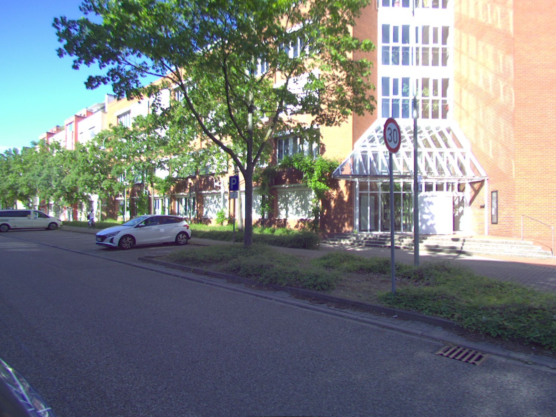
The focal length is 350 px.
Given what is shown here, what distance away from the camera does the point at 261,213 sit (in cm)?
2349

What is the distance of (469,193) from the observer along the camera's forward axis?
19879mm

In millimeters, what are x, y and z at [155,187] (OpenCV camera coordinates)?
(-11666, -1957, 33641)

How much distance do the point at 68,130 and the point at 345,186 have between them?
53.3m

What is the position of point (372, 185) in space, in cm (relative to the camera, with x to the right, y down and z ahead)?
(590, -143, 2145)

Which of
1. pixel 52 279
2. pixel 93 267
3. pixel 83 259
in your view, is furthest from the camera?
pixel 83 259

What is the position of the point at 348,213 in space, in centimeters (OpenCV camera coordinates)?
(407, 30, 1988)

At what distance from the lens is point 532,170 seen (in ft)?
52.5

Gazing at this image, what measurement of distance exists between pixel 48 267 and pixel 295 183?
49.5ft

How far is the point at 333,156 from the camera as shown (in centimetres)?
2063

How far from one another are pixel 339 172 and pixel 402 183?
20.0ft

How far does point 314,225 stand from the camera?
66.6 feet

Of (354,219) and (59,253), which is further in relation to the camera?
(354,219)

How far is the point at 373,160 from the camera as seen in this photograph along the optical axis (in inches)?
746

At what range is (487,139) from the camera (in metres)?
18.2

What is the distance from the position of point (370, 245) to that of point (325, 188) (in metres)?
4.56

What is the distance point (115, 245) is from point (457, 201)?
19.1 metres

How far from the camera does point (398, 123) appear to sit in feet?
18.9

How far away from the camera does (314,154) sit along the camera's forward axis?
870 inches

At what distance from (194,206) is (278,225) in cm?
1159

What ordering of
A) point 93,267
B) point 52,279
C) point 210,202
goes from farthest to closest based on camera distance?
point 210,202, point 93,267, point 52,279

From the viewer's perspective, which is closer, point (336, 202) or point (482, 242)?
point (482, 242)

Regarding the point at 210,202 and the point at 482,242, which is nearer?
the point at 482,242
